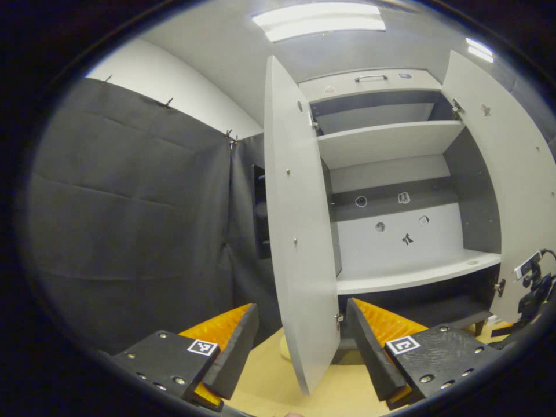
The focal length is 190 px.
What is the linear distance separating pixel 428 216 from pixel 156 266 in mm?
1170

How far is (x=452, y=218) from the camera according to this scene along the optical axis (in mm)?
455

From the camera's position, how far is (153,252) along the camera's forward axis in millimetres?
715

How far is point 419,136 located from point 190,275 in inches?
47.22

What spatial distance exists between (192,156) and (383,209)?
112.0cm

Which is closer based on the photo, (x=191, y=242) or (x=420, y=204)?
(x=420, y=204)

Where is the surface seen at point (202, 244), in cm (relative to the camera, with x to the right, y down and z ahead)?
(-41.7, 21.7, 93.9)

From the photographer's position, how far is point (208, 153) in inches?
46.53

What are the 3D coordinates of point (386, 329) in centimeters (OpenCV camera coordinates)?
(6.5, 8.8, 7.8)

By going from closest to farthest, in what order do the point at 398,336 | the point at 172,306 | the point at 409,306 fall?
the point at 398,336 < the point at 409,306 < the point at 172,306

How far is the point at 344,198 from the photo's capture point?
633 mm

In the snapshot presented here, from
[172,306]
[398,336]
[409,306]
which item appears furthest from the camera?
[172,306]

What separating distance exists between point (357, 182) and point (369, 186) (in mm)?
48

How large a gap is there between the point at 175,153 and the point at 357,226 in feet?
3.50

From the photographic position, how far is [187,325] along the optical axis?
0.69 m

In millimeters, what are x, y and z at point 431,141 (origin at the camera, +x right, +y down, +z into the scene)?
(503, -265, 423)

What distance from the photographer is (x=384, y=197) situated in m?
0.58

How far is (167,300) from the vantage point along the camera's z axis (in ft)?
2.19

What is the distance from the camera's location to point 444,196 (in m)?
0.47

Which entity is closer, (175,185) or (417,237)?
(417,237)

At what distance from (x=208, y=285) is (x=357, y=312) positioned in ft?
3.16

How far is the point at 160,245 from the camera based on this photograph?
2.487 feet

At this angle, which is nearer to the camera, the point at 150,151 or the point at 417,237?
the point at 417,237
